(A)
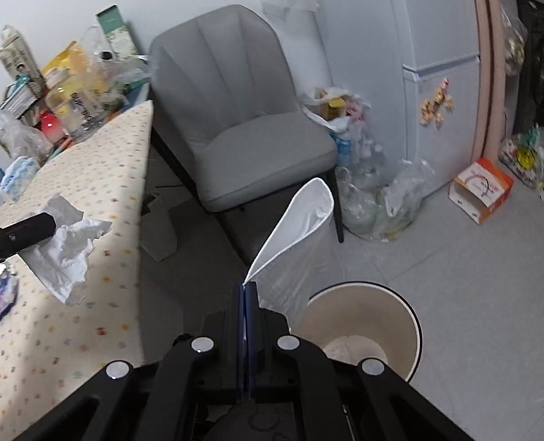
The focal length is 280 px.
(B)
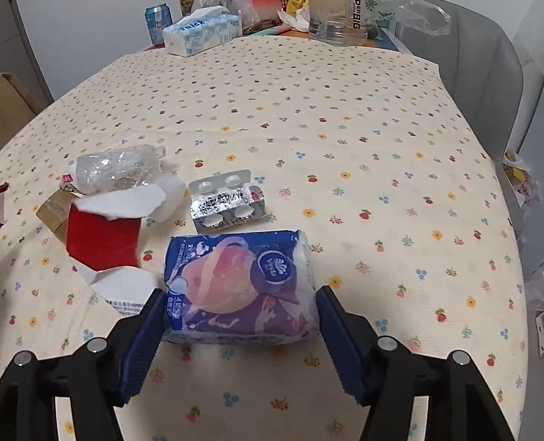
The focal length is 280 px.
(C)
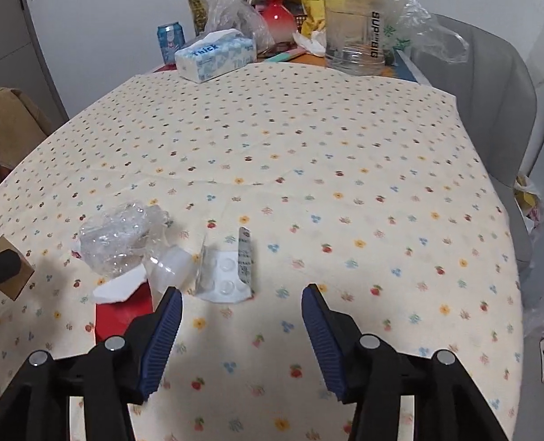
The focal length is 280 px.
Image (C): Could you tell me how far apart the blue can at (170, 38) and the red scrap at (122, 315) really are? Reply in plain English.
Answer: They're about 25.4 in apart.
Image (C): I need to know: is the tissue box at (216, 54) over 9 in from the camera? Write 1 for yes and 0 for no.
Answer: 1
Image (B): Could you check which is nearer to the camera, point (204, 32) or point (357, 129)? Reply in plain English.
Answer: Point (357, 129), I think.
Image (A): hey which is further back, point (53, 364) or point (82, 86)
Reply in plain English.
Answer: Point (82, 86) is further away.
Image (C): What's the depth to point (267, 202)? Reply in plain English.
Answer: Estimated at 8.9 in.
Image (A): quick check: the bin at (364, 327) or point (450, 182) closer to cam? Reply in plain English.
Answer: The bin at (364, 327) is nearer the lens.
